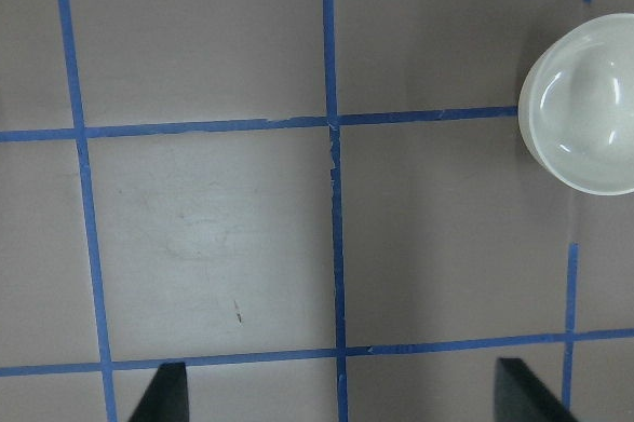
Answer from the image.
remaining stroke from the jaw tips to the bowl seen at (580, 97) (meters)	0.340
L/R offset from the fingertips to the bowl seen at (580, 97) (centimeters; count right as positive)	+25.7
